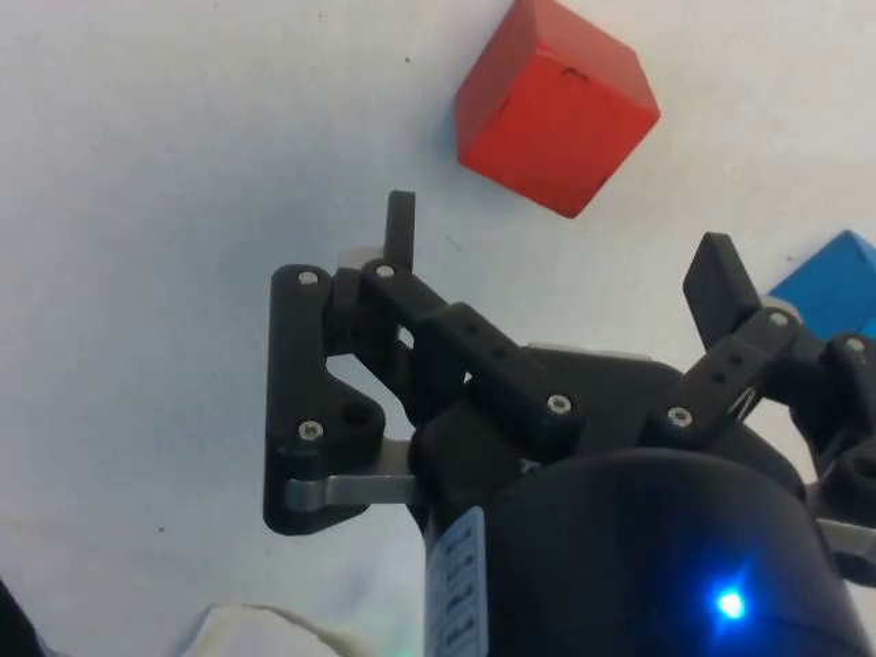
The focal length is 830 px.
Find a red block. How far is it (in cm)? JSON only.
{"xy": [555, 103], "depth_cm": 26.9}
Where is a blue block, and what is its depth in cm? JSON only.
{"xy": [831, 288], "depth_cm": 36.1}
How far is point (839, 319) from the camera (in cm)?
35.2
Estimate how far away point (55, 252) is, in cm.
37.3
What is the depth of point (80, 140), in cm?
33.4
